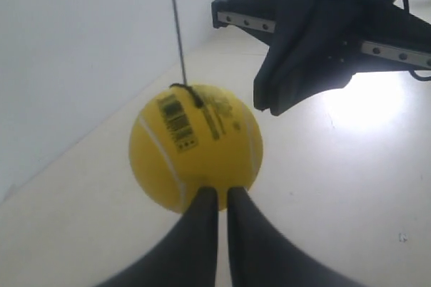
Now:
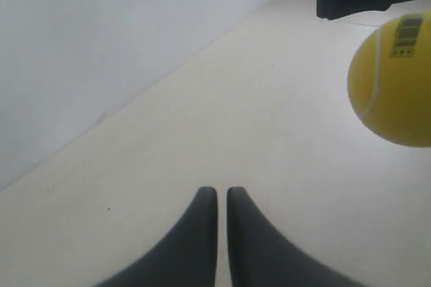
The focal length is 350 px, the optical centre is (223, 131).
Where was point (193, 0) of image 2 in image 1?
[118, 48]
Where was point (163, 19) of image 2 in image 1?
[82, 72]
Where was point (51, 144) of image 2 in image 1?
out of view
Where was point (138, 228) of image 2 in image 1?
out of view
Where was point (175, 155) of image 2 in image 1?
[97, 232]
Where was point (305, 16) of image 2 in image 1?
[242, 53]
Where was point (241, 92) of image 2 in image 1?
hidden
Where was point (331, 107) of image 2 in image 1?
[272, 151]
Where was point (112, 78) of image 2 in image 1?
[22, 145]
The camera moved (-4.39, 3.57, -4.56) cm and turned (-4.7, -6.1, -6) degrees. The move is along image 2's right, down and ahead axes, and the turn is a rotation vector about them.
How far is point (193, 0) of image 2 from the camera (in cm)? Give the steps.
Same point in image 1: (118, 48)
Lens distortion: small
Without the rotation = (118, 48) rotated by (4.7, 6.1, 6) degrees = (166, 11)
Disparity in x = 166 - 193 = -27 px
Pixels from centre = 166 - 223 = -57 px
Depth = (focal length * move right - pixels from centre * move ahead) / disparity = (350 * (-4.39) - (-57) * (-4.56)) / (-27) = (-1536.5 - 259.92) / (-27) = -1796.42 / (-27) = 66.5 cm
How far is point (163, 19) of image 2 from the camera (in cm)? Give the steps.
Same point in image 1: (82, 72)
Lens distortion: small
Without the rotation = (82, 72) rotated by (4.7, 6.1, 6) degrees = (130, 32)
Disparity in x = 130 - 163 = -33 px
Pixels from centre = 130 - 223 = -93 px
Depth = (focal length * move right - pixels from centre * move ahead) / disparity = (350 * (-4.39) - (-93) * (-4.56)) / (-33) = (-1536.5 - 424.08) / (-33) = -1960.58 / (-33) = 59.4 cm
